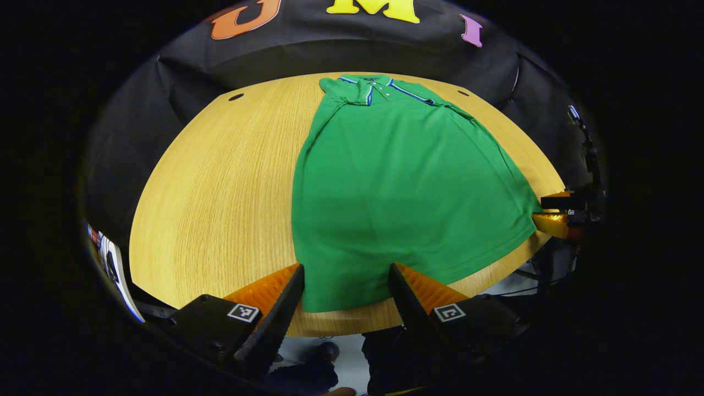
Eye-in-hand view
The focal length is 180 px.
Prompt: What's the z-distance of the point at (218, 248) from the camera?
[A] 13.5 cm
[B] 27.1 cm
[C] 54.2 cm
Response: A

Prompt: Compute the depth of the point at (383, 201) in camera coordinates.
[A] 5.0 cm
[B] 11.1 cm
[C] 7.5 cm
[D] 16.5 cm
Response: D

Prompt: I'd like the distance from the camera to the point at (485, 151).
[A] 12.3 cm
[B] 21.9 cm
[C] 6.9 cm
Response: B

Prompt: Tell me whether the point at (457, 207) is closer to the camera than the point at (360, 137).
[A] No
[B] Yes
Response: B

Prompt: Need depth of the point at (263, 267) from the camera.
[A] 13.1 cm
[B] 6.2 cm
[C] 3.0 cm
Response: A

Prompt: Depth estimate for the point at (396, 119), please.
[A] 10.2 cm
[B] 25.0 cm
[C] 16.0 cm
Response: B

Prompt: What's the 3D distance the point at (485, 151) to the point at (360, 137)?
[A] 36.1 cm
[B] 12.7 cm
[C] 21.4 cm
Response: C

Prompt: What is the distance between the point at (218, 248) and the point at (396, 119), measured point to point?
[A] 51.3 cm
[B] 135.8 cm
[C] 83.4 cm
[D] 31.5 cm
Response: D

